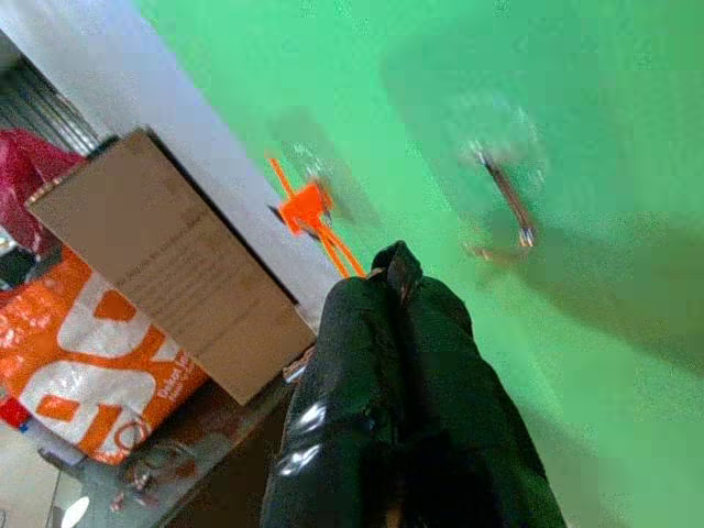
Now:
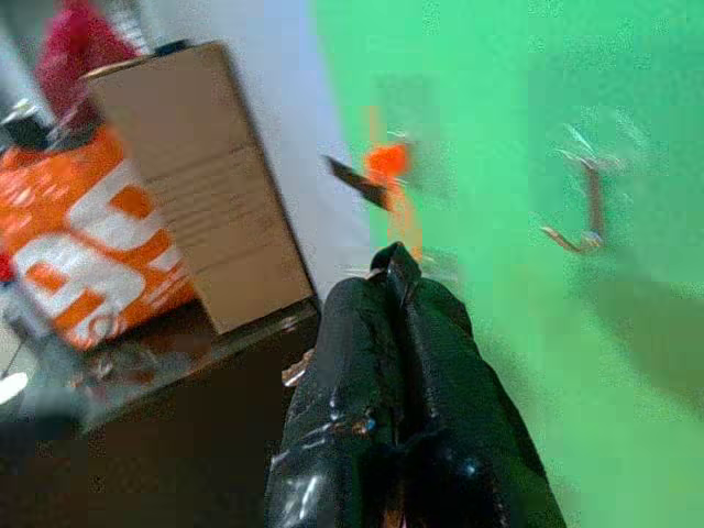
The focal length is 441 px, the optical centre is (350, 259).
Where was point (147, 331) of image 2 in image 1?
[174, 425]
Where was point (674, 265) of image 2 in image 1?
[621, 243]
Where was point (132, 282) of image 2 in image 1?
[142, 382]
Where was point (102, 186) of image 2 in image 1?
[81, 302]
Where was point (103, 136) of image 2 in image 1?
[68, 254]
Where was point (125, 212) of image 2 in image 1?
[112, 319]
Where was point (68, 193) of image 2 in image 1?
[51, 319]
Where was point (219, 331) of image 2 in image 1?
[241, 402]
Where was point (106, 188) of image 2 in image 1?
[85, 303]
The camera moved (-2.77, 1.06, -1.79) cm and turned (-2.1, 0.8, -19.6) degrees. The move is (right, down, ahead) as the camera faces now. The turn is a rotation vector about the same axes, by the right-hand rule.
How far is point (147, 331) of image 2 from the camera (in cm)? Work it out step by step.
Match in image 1: (174, 425)
Lens distortion: small
With the camera's turn undone = (174, 425) rotated by (2.1, -0.8, 19.6) degrees = (126, 339)
Shift in x = 126 − 147 = -21 px
Pixels from centre = 126 − 350 = -224 px
Depth = (focal length × move right − pixels from centre × move ahead) / shift = (441 × (-2.77) − (-224) × (-1.79)) / (-21) = (-1221.57 − 400.96) / (-21) = -1622.53 / (-21) = 77.3 cm
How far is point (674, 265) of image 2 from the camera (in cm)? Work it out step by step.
Match in image 1: (621, 243)
Lens distortion: small
With the camera's turn undone = (621, 243) rotated by (2.1, -0.8, 19.6) degrees = (605, 317)
Shift in x = 605 − 674 = -69 px
Pixels from centre = 605 − 350 = 255 px
Depth = (focal length × move right − pixels from centre × move ahead) / shift = (441 × (-2.77) − 255 × (-1.79)) / (-69) = (-1221.57 − (-456.45)) / (-69) = -765.12 / (-69) = 11.1 cm
